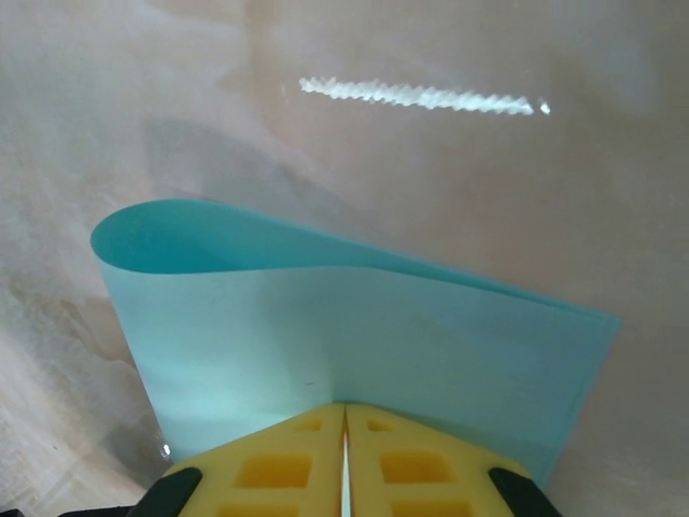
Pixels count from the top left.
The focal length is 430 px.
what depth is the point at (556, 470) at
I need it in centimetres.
About 7.4 cm.

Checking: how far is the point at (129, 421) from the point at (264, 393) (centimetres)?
About 8.3 cm.

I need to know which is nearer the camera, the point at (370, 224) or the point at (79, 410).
The point at (370, 224).

